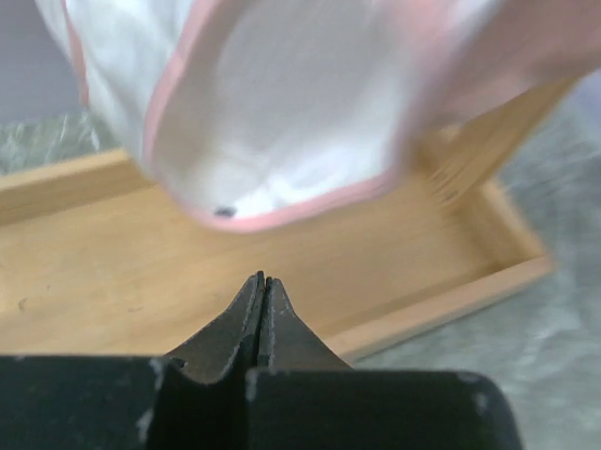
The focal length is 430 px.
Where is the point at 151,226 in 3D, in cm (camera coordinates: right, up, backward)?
(-14.0, -0.1, -39.4)

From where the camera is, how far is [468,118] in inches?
8.87

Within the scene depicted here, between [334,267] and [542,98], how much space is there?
21.1 cm

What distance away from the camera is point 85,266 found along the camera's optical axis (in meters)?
0.367

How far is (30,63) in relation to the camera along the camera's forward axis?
15.81 inches

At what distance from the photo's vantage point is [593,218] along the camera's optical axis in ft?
1.548

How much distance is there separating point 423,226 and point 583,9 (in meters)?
0.282

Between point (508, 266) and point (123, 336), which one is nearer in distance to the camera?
point (123, 336)

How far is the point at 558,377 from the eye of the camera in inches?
14.84

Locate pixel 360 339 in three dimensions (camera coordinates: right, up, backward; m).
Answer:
(0.045, -0.087, -0.320)

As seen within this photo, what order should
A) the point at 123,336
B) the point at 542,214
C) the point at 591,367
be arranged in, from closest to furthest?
the point at 123,336 < the point at 591,367 < the point at 542,214

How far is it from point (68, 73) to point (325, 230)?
1.005 feet

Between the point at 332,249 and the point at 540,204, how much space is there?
0.807 ft

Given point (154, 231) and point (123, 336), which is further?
point (154, 231)

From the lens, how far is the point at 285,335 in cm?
9.1

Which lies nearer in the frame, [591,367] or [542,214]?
[591,367]

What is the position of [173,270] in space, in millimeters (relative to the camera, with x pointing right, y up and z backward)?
(-114, -41, -376)

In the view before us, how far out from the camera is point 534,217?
18.18 inches

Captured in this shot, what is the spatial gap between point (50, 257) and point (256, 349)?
0.353 m

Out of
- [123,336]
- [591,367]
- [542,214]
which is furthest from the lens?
[542,214]

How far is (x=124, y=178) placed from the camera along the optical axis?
0.390 metres

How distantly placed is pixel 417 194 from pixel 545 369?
20.0 centimetres

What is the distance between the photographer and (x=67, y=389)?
0.103ft
